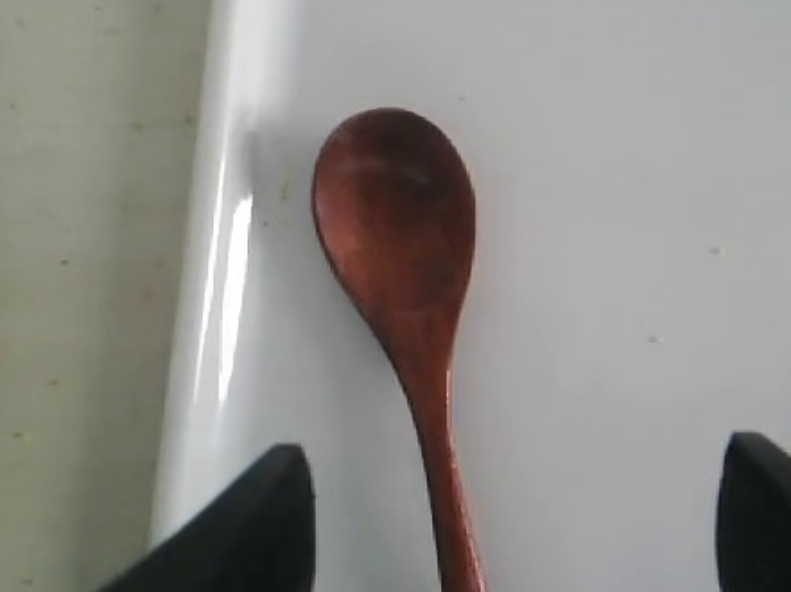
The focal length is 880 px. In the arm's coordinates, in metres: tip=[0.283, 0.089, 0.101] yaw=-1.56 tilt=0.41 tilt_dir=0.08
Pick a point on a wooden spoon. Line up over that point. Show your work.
Wooden spoon: pixel (395, 205)
Spot straight below the gripper: (520, 418)
Gap right in the image ≈ -0.033 m
Gap up in the image ≈ 0.055 m
Image right, in the arm's axes = (cos(yaw), sin(yaw)) = (cos(-1.56), sin(-1.56)) = (0.011, -1.000)
Image up, in the arm's axes = (-sin(yaw), cos(yaw)) = (1.000, 0.011)
Move = gap right * image right + gap up * image up = -0.033 * (0.011, -1.000) + 0.055 * (1.000, 0.011) = (0.055, 0.034) m
New position = tip + move = (0.283, 0.089) + (0.055, 0.034) = (0.338, 0.123) m
Length of the move = sqrt(0.055^2 + 0.034^2) = 0.065 m
Lined up already (within 0.02 m)? 0.065 >= 0.02, so no
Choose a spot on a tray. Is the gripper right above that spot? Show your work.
Tray: pixel (712, 108)
Spot straight below the gripper: (520, 418)
Gap right in the image ≈ 0.052 m
Gap up in the image ≈ 0.085 m
Image right, in the arm's axes = (cos(yaw), sin(yaw)) = (cos(-1.56), sin(-1.56)) = (0.011, -1.000)
Image up, in the arm's axes = (-sin(yaw), cos(yaw)) = (1.000, 0.011)
Move = gap right * image right + gap up * image up = 0.052 * (0.011, -1.000) + 0.085 * (1.000, 0.011) = (0.086, -0.051) m
New position = tip + move = (0.283, 0.089) + (0.086, -0.051) = (0.369, 0.038) m
Length of the move = sqrt(0.086^2 + (-0.051)^2) = 0.100 m
Lined up (within 0.02 m)? 0.100 >= 0.02, so no
